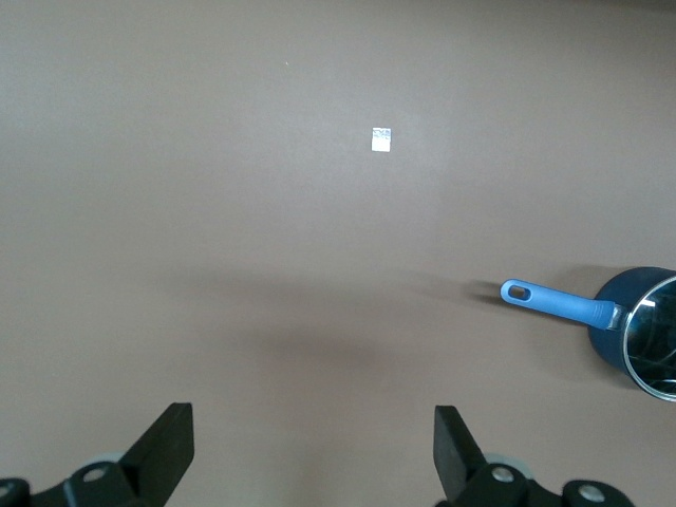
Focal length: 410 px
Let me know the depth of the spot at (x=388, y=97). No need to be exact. 55 centimeters
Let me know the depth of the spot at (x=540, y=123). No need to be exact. 56 centimeters
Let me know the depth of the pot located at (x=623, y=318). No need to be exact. 51 centimeters
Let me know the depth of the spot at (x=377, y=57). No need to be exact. 54 centimeters
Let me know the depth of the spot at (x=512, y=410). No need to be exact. 62 centimeters
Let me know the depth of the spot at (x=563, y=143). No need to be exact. 56 centimeters
